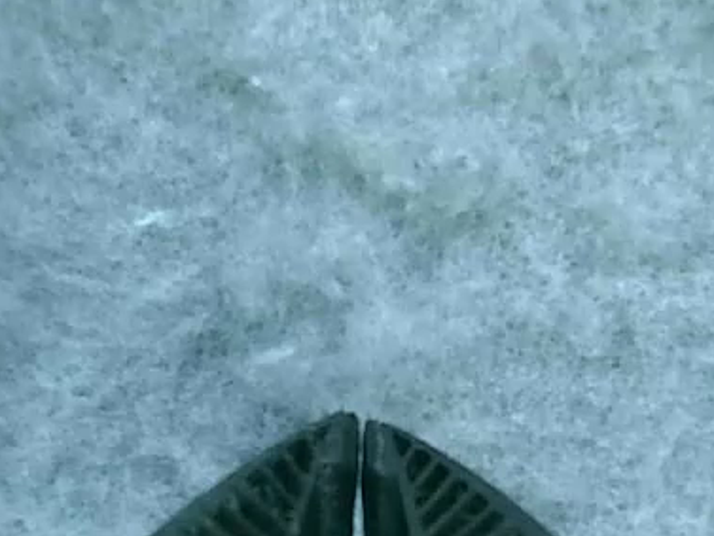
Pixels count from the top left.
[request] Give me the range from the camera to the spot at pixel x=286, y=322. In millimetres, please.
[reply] 138 millimetres
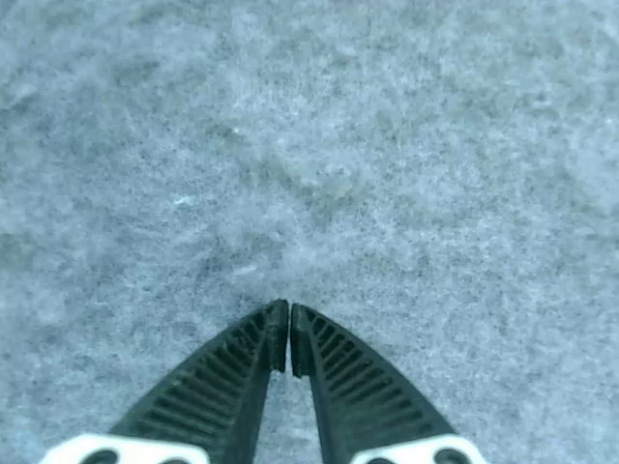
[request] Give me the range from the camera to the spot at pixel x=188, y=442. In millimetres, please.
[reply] 77 millimetres
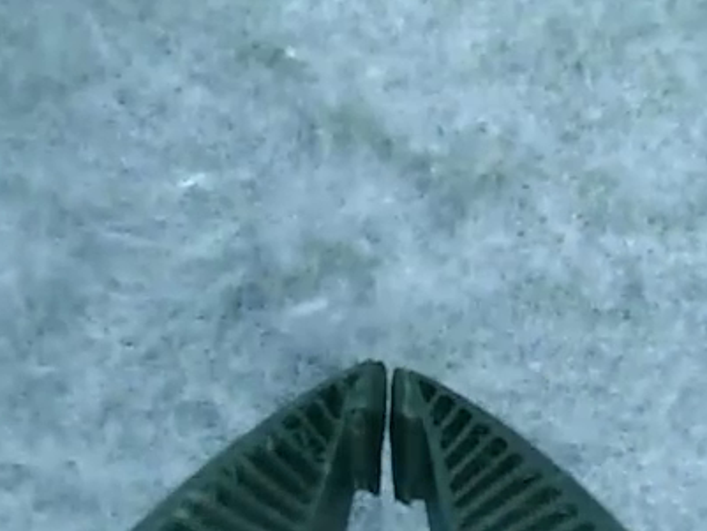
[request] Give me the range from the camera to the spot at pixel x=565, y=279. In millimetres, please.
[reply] 133 millimetres
